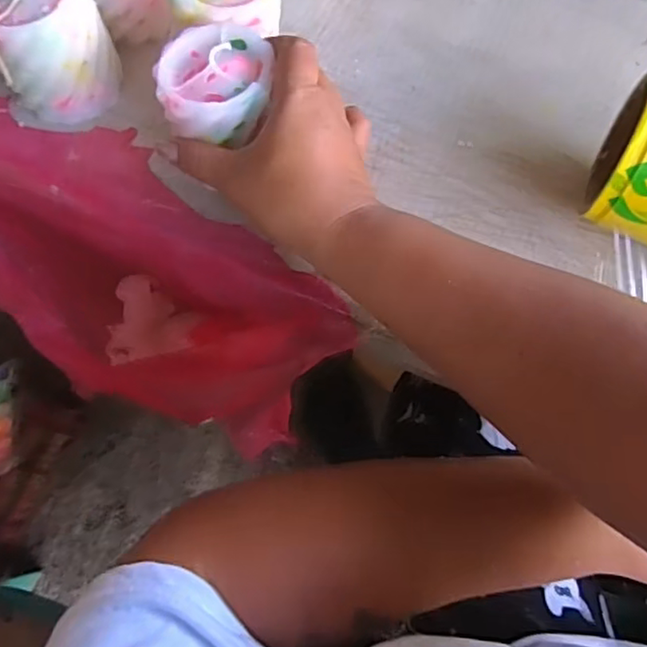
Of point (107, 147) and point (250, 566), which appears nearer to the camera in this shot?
point (250, 566)

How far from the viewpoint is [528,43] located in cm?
41.2

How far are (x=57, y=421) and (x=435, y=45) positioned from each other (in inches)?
34.99

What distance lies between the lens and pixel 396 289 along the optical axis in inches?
10.57

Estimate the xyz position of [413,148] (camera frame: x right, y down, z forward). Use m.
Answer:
(0.059, -0.115, 0.382)

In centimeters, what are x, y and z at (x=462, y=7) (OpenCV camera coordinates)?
(10.3, -23.5, 42.4)

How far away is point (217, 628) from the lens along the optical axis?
25.0cm

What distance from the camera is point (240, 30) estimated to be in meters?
0.326

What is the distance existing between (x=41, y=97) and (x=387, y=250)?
251 millimetres

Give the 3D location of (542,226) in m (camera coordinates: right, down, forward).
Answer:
(0.134, -0.059, 0.360)

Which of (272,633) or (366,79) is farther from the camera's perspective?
(366,79)

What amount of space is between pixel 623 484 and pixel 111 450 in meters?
0.975

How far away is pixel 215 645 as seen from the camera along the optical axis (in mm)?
246

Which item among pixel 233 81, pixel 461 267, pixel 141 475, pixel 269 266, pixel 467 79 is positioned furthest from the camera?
pixel 141 475

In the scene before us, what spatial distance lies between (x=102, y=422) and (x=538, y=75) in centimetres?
92.8

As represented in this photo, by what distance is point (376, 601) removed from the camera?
0.286 meters

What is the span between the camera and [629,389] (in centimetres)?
22.0

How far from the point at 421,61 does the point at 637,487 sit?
0.310 metres

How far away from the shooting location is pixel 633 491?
0.224m

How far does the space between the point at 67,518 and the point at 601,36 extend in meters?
1.048

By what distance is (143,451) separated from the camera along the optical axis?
1.066 meters

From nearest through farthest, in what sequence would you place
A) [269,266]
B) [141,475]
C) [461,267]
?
[461,267]
[269,266]
[141,475]

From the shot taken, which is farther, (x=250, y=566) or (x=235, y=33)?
(x=235, y=33)
